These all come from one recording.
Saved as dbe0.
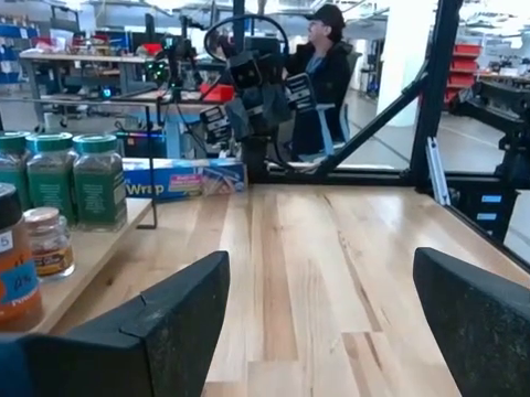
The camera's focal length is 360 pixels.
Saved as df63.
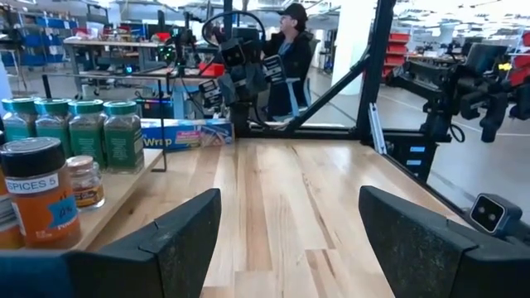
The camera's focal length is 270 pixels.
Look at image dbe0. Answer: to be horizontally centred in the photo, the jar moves right.
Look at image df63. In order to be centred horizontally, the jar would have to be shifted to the right.
